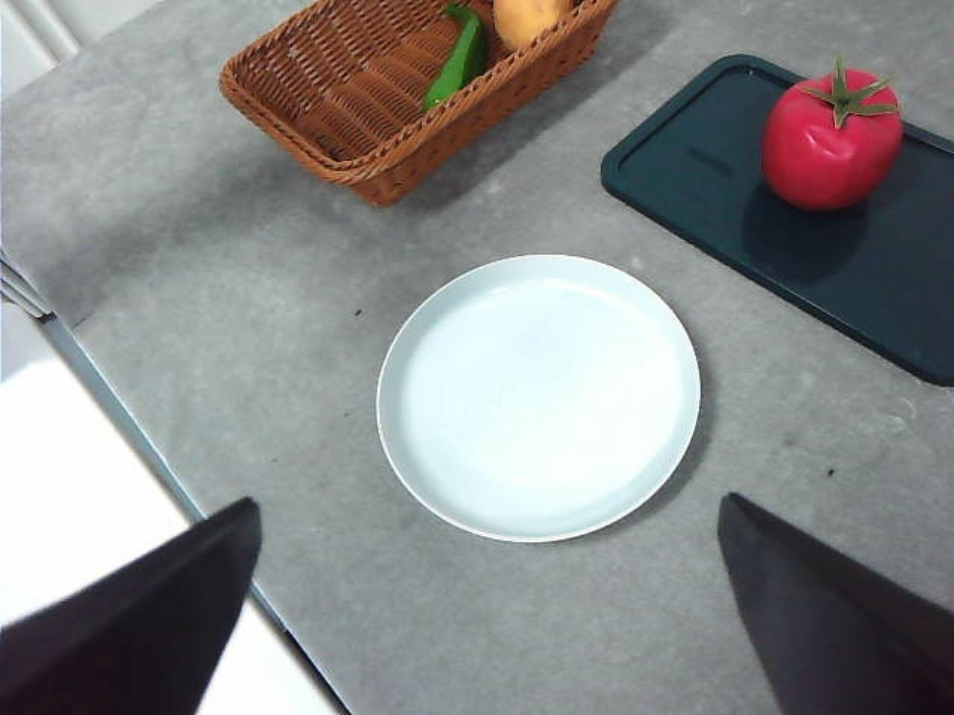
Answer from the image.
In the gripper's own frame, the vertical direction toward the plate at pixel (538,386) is down.
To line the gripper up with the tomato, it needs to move 19.3 cm right.
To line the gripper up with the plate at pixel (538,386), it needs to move 3.0 cm right.
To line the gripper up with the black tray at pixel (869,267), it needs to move 22.6 cm right.
